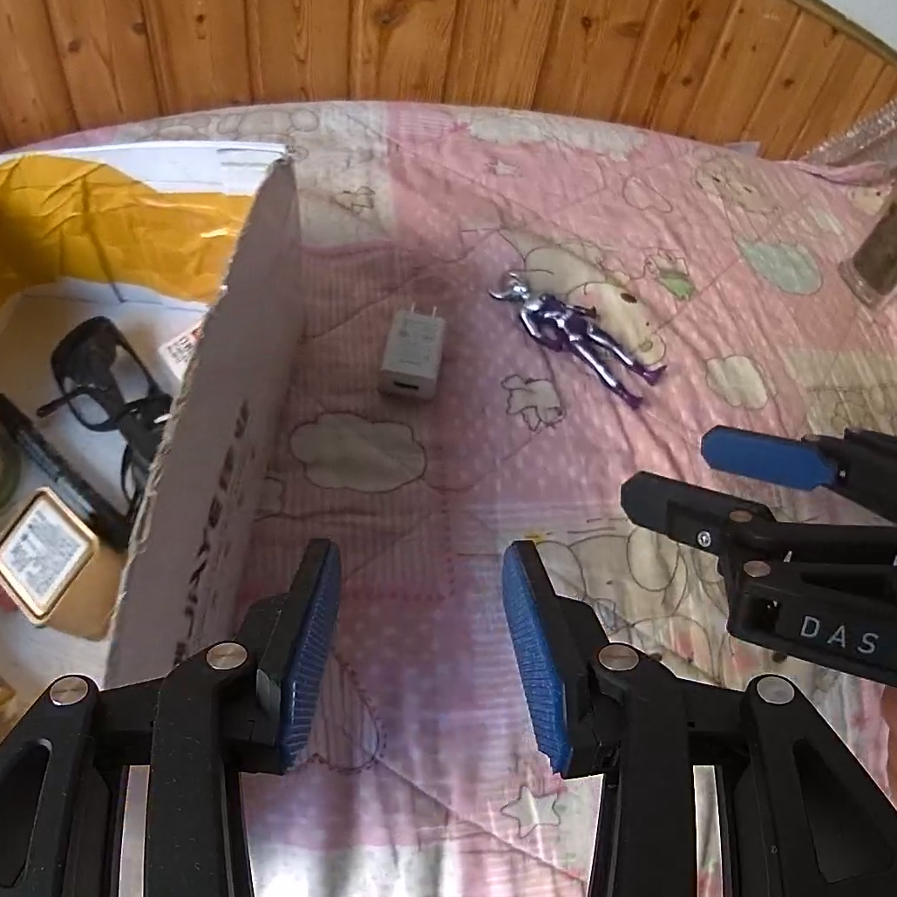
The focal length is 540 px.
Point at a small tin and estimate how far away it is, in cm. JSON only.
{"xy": [42, 556], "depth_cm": 17.4}
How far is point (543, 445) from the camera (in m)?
0.280
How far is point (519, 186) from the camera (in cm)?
39.3
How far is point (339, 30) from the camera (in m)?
0.375
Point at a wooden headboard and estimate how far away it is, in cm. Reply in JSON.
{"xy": [389, 3], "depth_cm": 35.7}
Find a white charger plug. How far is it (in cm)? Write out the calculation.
Position in the image: (411, 354)
Opposite edges: (405, 397), (419, 311)
Apparent size = √((419 - 405)² + (397 - 311)²) = 87 px
Real size ≈ 4.8 cm
Distance = focal length · real size / apparent size = 540 · 4.8 / 87 = 29.8 cm
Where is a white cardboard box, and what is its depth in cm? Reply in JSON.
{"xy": [241, 379], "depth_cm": 18.5}
